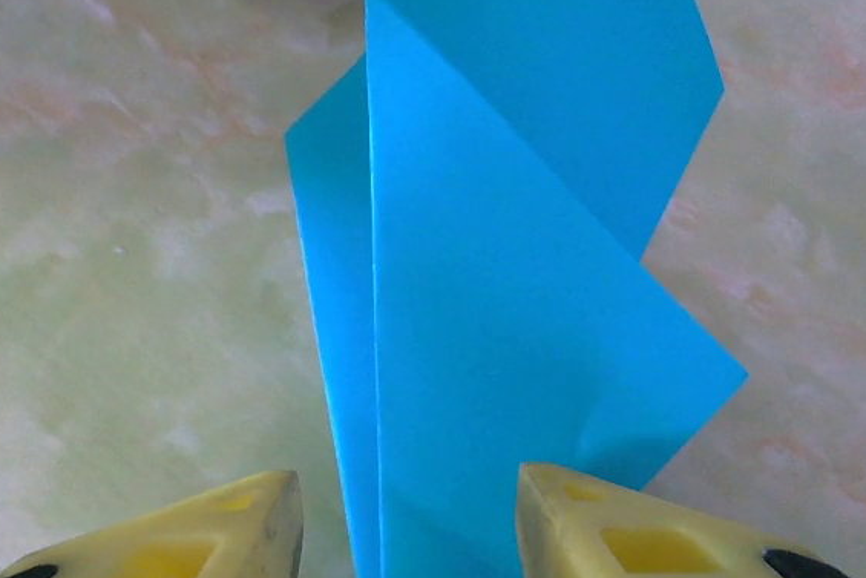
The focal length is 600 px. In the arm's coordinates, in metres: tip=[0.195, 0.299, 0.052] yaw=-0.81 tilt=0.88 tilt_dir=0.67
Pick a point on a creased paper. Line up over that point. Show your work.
Creased paper: at (517, 278)
Going straight down, the gripper lands at: (403, 501)
Offset right in the image ~ 0.018 m
Offset up in the image ~ 0.035 m
Image right, in the arm's axes = (cos(yaw), sin(yaw)) = (cos(-0.81), sin(-0.81)) = (0.689, -0.724)
Image up, in the arm's axes = (-sin(yaw), cos(yaw)) = (0.724, 0.689)
Move = offset right * image right + offset up * image up = 0.018 * (0.689, -0.724) + 0.035 * (0.724, 0.689) = (0.038, 0.011) m
Target = tip + move = (0.195, 0.299) + (0.038, 0.011) = (0.233, 0.310) m
Length of the move = sqrt(0.038**2 + 0.011**2) = 0.040 m
Lined up before moving (within 0.02 m)? 0.040 >= 0.02, so no
